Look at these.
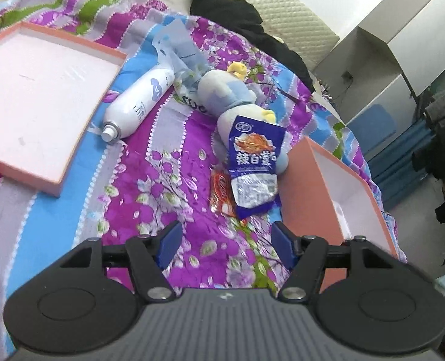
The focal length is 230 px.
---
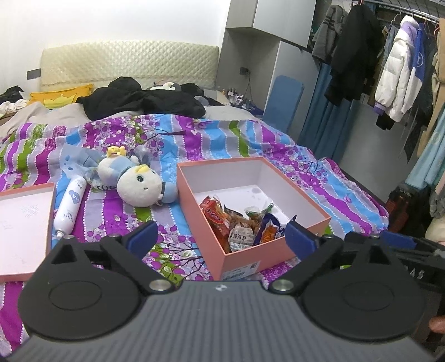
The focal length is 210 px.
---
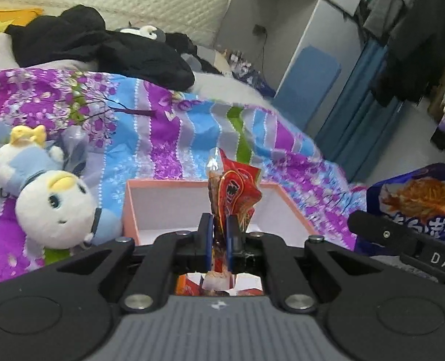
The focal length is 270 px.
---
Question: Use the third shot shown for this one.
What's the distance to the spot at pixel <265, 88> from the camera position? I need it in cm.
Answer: 191.5 centimeters

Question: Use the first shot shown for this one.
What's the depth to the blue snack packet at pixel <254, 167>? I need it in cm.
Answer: 40.0 centimeters

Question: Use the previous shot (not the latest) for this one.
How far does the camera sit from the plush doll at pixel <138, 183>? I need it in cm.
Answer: 52.3 centimeters

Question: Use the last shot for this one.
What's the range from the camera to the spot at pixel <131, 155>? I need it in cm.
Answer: 61.8 centimeters

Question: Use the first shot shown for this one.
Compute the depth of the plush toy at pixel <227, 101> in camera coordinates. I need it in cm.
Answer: 42.4 centimeters

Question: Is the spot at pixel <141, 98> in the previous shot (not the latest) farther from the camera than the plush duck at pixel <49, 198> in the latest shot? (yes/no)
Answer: yes

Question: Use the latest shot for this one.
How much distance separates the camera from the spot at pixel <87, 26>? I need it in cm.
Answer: 76.0 centimeters

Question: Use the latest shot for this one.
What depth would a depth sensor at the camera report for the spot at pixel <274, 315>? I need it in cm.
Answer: 5.8 centimeters

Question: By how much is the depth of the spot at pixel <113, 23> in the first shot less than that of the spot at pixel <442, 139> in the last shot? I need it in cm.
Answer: 81.0 centimeters

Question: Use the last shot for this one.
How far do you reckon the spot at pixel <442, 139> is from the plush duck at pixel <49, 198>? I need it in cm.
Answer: 183.8 centimeters

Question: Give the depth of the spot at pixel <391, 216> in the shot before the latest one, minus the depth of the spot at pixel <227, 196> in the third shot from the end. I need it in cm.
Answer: 87.3 centimeters

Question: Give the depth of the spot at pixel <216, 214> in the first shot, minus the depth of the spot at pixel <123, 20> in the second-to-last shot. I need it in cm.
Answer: -104.4 centimeters

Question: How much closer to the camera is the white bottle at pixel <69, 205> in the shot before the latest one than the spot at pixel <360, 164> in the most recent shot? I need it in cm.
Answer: 173.4 centimeters

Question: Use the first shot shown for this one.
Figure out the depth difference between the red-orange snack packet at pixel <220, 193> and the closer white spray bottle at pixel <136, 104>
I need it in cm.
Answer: 5.7 centimeters

